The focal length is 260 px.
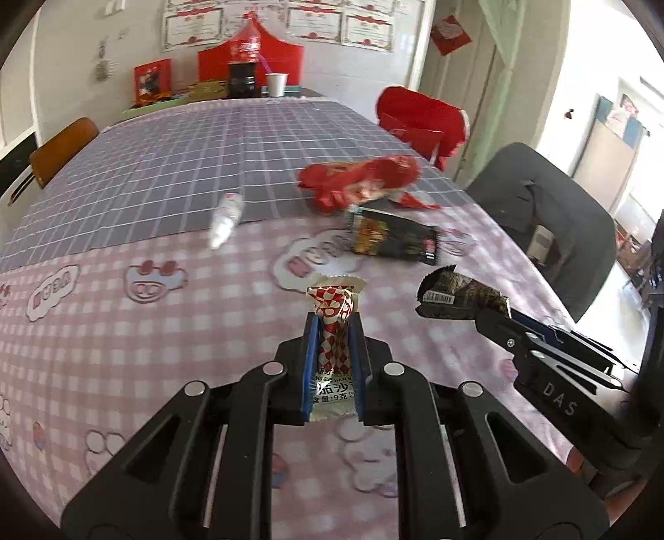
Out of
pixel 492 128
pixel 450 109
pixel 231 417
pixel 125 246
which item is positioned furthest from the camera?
pixel 492 128

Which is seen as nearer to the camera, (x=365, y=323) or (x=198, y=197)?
(x=365, y=323)

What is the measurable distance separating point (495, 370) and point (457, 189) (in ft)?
0.946

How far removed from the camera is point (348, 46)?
91.8cm

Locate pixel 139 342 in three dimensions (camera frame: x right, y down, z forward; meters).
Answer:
(-0.138, 0.061, 0.136)

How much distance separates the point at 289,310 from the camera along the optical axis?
17.7 cm

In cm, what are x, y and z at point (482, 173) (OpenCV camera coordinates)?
(45.8, -25.2, 66.4)

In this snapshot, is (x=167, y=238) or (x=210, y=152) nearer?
(x=167, y=238)

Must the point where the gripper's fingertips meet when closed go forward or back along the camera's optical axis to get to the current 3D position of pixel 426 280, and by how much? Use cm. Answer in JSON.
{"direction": "forward", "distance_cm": 3.3}

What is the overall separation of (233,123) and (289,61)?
51.5 cm

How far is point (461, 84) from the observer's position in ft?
5.120

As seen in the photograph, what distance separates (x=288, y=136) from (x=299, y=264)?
1.048ft

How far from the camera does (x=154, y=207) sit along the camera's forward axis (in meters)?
0.243

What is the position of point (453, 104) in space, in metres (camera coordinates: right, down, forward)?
(1.008, -1.272, 1.716)

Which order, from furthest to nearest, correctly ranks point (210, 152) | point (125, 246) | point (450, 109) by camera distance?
1. point (450, 109)
2. point (210, 152)
3. point (125, 246)

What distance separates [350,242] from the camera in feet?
0.777

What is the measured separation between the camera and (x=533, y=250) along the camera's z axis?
1.719 ft

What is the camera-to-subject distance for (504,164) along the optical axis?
59.4 centimetres

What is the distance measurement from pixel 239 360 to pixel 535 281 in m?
0.307

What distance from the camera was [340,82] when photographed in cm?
104.9

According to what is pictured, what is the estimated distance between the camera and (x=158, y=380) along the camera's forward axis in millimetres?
121

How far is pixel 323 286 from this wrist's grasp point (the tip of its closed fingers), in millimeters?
20

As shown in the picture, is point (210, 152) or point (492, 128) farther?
point (492, 128)

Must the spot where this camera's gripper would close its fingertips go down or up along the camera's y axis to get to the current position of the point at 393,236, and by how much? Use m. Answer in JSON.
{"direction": "up", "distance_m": 0.053}

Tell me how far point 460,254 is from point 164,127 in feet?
2.190

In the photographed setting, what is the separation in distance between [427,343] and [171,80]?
1256 millimetres

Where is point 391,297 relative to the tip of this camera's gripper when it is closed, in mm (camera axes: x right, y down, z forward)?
(46, -2, 66)
